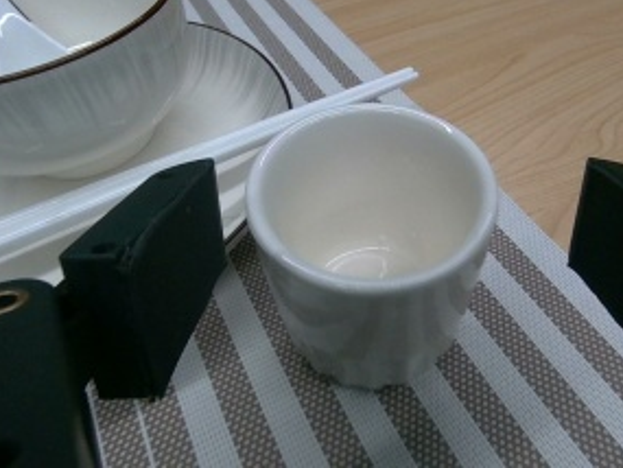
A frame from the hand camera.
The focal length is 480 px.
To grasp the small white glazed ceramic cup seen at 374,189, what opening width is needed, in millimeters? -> 59 mm
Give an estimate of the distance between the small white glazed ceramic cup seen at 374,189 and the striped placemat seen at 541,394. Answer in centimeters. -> 8.7 cm
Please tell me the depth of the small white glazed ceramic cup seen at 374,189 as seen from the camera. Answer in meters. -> 0.161 m
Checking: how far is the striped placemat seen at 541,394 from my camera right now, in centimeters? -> 15.4 cm
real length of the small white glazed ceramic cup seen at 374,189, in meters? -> 0.085 m
